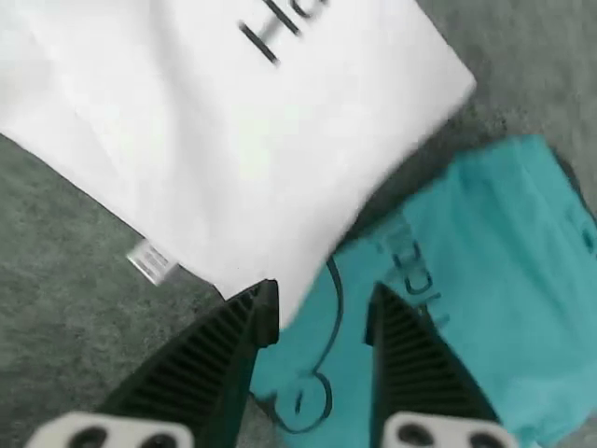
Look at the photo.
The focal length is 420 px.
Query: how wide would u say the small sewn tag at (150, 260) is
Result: 1.2 centimetres.
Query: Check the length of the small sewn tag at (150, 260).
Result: 1.7 centimetres.
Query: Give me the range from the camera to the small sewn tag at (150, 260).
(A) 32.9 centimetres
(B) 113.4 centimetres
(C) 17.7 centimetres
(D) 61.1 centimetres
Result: C
